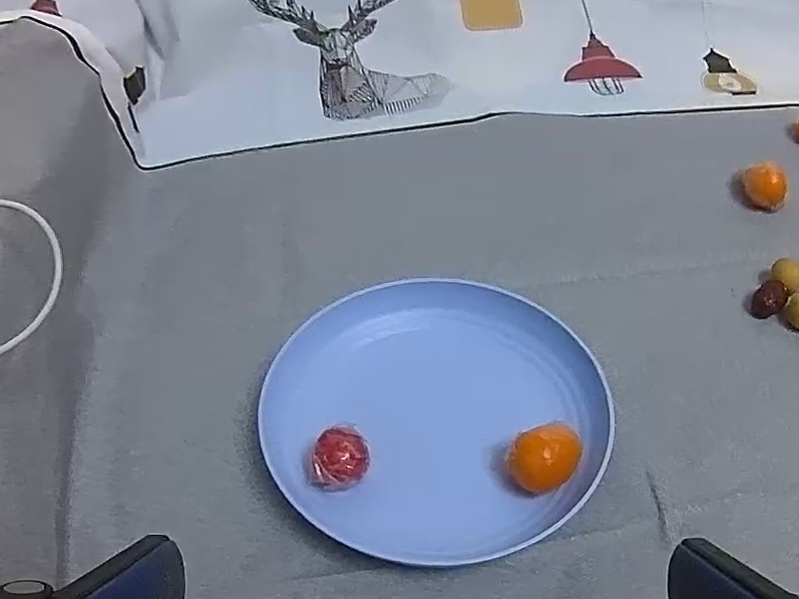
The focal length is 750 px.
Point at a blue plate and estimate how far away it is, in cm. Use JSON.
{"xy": [414, 357], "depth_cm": 46.1}
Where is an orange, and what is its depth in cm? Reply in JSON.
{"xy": [541, 455], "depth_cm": 39.0}
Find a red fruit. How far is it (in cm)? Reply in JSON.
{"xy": [341, 458], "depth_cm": 39.3}
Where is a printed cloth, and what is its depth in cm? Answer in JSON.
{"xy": [554, 16], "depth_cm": 68.8}
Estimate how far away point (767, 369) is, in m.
0.458
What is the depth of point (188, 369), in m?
0.465
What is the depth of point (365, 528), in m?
0.386
